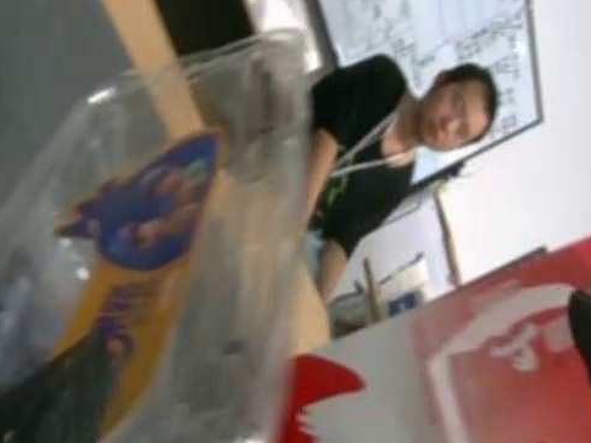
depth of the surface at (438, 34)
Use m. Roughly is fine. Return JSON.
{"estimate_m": 2.7}
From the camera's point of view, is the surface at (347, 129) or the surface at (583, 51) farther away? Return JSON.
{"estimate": "surface at (583, 51)"}
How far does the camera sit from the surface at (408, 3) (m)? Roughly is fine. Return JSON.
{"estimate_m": 2.6}
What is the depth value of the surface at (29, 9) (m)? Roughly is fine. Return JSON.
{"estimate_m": 0.3}
